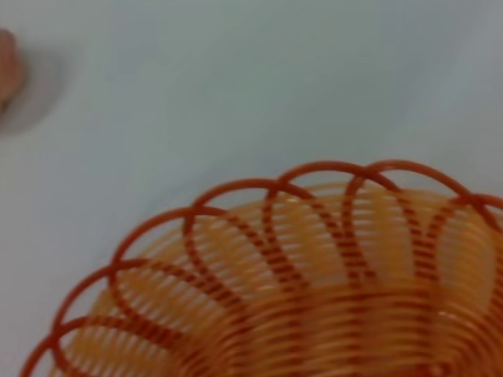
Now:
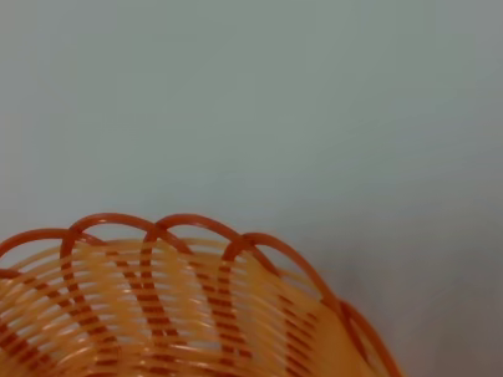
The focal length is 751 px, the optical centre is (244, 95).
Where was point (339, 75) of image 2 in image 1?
out of view
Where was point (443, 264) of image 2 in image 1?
[341, 74]
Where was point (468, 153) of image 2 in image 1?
[390, 7]
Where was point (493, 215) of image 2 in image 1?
[388, 53]
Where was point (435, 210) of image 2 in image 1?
[350, 38]
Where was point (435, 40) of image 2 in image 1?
out of view
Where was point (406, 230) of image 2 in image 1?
[324, 45]
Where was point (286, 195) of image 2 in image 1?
out of view
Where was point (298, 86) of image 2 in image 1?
out of view
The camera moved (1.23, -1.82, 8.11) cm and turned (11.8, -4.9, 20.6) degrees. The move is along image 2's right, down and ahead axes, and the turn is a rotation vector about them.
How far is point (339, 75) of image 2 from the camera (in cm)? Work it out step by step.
Match in image 1: out of view, so can't triangulate
Estimated depth ≈ 34.1 cm
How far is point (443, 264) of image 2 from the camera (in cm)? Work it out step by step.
Match in image 1: (341, 74)
Lens distortion: small
Without the rotation = (341, 74) rotated by (-11.8, 4.9, -20.6) degrees = (421, 182)
Shift in y = 182 − 264 = -82 px
Pixels from centre = 182 − 95 = 87 px
Depth = (focal length × move down − pixels from centre × move ahead) / shift = (751 × (-1.82) − 87 × 8.11) / (-82) = (-1366.82 − 705.57) / (-82) = -2072.39 / (-82) = 25.3 cm
